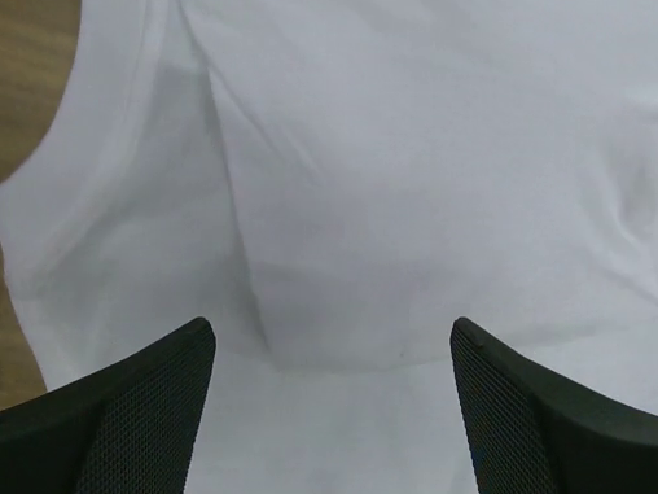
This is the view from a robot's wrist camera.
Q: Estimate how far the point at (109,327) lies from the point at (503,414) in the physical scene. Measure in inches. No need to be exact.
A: 6 inches
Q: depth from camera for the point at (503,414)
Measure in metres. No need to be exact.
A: 0.10 metres
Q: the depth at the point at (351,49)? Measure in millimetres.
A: 196 millimetres
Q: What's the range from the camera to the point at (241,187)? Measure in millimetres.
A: 195 millimetres
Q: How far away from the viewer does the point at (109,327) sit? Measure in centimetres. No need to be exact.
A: 20 centimetres
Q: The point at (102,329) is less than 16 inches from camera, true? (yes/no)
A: yes
